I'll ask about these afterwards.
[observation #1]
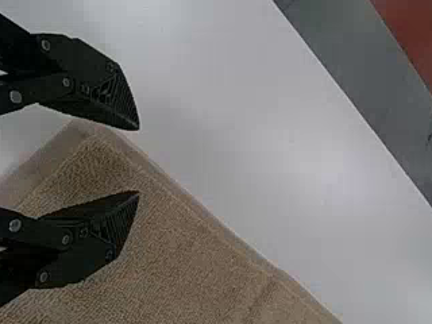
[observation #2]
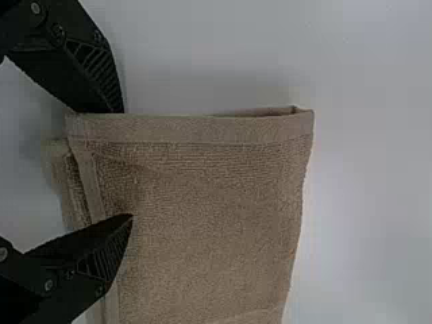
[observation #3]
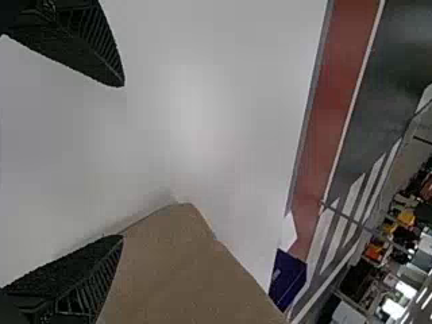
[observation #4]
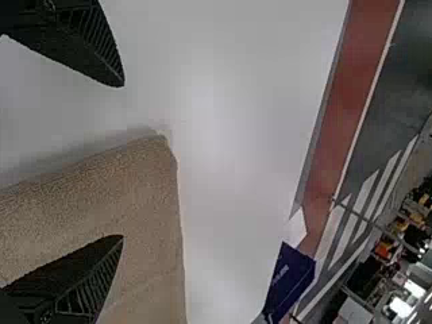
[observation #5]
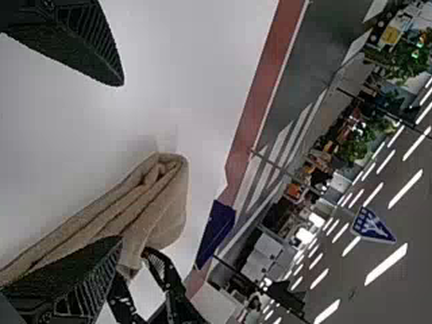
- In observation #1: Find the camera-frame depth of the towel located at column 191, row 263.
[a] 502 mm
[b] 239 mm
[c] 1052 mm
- b
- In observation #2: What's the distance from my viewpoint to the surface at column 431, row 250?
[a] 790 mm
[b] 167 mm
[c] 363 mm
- c
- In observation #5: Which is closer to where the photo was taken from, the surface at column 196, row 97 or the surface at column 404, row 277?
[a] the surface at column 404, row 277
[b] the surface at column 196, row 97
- b
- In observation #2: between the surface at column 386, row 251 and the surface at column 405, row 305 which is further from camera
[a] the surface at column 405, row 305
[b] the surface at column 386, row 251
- a
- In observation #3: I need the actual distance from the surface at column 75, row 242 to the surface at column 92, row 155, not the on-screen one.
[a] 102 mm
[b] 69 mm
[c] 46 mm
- a
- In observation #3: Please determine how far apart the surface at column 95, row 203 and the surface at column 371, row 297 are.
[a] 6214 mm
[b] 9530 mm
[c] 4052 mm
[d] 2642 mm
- b
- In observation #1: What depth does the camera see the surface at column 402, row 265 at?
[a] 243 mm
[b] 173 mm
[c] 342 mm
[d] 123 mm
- c
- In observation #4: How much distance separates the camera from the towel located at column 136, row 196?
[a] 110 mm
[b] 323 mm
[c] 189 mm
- b
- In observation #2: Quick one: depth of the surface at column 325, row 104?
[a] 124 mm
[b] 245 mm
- b
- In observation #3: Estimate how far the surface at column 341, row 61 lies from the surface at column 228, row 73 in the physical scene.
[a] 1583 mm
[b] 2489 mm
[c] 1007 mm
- b
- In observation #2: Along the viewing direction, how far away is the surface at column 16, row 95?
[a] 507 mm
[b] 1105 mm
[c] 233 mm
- c
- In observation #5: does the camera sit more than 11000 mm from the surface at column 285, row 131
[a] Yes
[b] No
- b
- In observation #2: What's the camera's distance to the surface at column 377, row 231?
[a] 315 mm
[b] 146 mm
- a
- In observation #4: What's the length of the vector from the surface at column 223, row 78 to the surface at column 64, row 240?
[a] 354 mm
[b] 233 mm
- b
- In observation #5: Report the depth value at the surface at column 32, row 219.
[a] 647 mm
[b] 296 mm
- b
